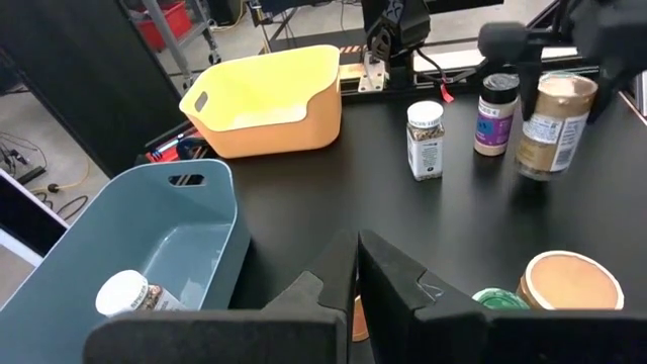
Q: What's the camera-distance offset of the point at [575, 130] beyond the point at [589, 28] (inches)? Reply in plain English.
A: Compared with the point at [589, 28], the point at [575, 130] is farther from the lens by 2.4 in.
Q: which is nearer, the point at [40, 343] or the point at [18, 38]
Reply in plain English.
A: In the comparison between the point at [40, 343] and the point at [18, 38], the closer to the camera is the point at [40, 343].
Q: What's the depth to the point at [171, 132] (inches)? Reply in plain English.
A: The point at [171, 132] is at a depth of 63.9 in.
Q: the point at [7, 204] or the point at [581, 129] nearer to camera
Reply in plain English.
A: Of the point at [581, 129] and the point at [7, 204], the one nearer the lens is the point at [581, 129].
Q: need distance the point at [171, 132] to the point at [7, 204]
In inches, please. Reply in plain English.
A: distance from the point at [171, 132] to the point at [7, 204] is roughly 27.8 in
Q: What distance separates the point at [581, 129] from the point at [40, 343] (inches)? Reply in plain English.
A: Between the point at [581, 129] and the point at [40, 343], the distance is 24.5 in.
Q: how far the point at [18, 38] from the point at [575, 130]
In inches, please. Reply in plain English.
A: The estimated distance from the point at [575, 130] to the point at [18, 38] is 69.3 in.
